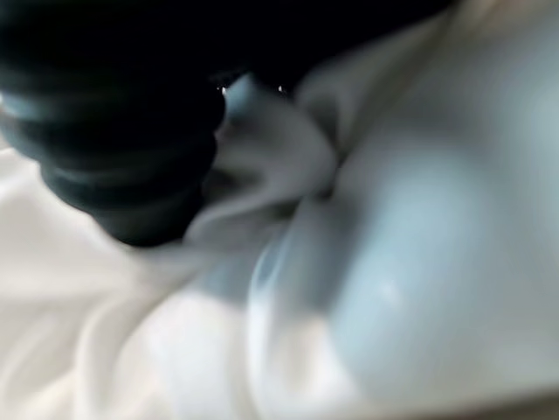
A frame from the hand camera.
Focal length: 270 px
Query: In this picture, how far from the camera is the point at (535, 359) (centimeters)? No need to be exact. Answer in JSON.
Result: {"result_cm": 11}
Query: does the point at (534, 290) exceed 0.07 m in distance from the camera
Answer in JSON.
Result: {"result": true}
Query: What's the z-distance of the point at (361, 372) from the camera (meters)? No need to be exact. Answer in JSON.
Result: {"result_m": 0.12}
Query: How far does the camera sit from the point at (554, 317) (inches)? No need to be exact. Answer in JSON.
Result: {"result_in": 4}
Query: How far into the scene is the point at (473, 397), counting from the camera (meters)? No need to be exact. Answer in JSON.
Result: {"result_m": 0.12}
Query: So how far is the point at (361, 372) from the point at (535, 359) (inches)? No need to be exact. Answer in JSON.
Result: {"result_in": 3}
